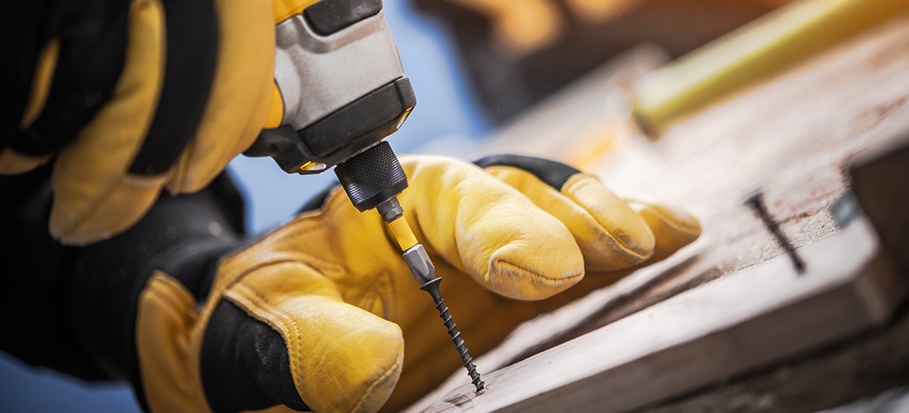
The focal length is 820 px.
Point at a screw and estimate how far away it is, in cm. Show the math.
Pixel: (453, 330)
Opposite edges: (429, 282), (482, 391)
Span in pixels = sqrt((482 - 429)^2 + (391 - 282)^2) = 121 px
True span ≈ 4.6 cm
Depth = focal length * true span / span in pixels = 820 * 4.6 / 121 = 31.2 cm
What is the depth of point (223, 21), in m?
0.27
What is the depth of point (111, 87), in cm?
25.6
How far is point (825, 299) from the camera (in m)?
0.22
